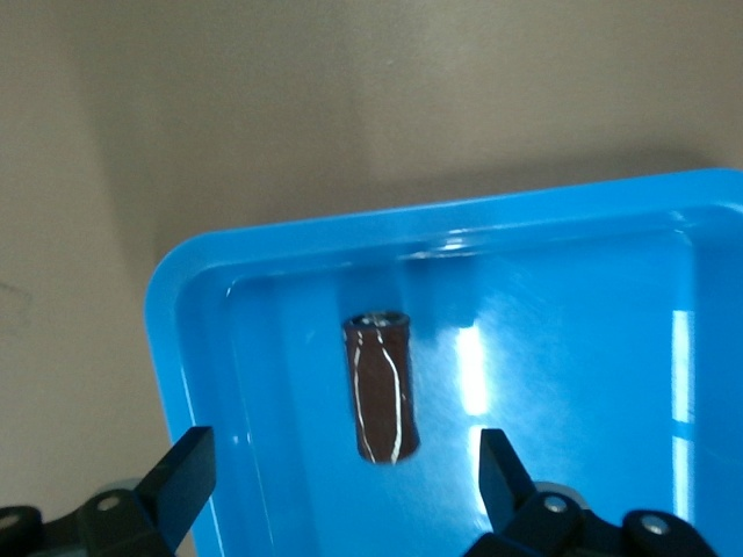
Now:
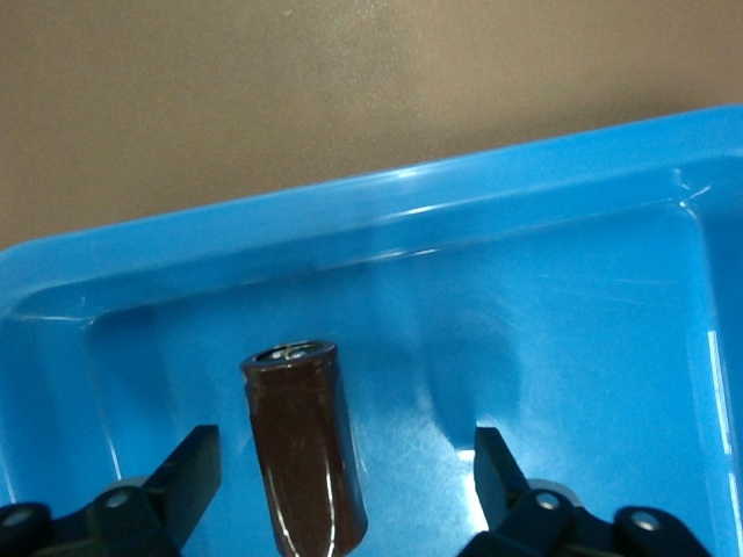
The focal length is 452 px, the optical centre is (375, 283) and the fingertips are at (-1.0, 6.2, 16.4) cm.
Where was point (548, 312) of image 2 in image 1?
[564, 302]
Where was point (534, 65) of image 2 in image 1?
[567, 118]
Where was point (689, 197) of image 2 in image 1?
[685, 226]
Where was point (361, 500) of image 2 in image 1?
[417, 426]
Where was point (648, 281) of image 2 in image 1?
[645, 286]
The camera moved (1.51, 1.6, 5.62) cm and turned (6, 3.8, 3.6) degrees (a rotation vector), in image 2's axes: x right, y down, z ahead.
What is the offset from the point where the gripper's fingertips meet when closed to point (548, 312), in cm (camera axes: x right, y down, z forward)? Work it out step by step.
Match in image 1: (564, 302)
Lens distortion: small
With the camera's turn undone = (564, 302) rotated by (-6, -3.8, -3.6) degrees = (533, 338)
Shift in y = 338 - 312 = 26 px
Pixels from centre = 338 - 283 = 55 px
Depth = (focal length × move down - pixels from centre × move ahead) / shift = (452 × 1.6 - 55 × 5.62) / 26 = (723.2 - 309.1) / 26 = 414.1 / 26 = 15.9 cm
Right of the camera = (x - centre x) × depth / focal length = (548 - 375) × 15.9 / 452 = 6.1 cm
Down from the camera = (y - centre y) × depth / focal length = (312 - 283) × 15.9 / 452 = 1.0 cm
From the fingertips = (right, down, depth) - fingertips = (6.1, 1.0, 15.9) - (-1.0, 6.2, 16.4) = (7.1, -5.2, -0.5) cm
Would closing now pinch that exact spot? no
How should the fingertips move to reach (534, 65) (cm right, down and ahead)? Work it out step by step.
Match in image 1: (567, 118)
Lens distortion: small
With the camera's turn undone = (567, 118) rotated by (-6, -3.8, -3.6) degrees = (518, 163)
Shift in y = 163 - 65 = 98 px
Pixels from centre = 163 - 283 = -120 px
Depth = (focal length × move down - pixels from centre × move ahead) / shift = (452 × 1.6 - (-120) × 5.62) / 98 = (723.2 - (-674.4)) / 98 = 1397.6 / 98 = 14.3 cm
Right of the camera = (x - centre x) × depth / focal length = (534 - 375) × 14.3 / 452 = 5.0 cm
Down from the camera = (y - centre y) × depth / focal length = (65 - 283) × 14.3 / 452 = -6.9 cm
From the fingertips = (right, down, depth) - fingertips = (5.0, -6.9, 14.3) - (-1.0, 6.2, 16.4) = (6.0, -13.1, -2.1) cm
Would closing now pinch that exact spot? no
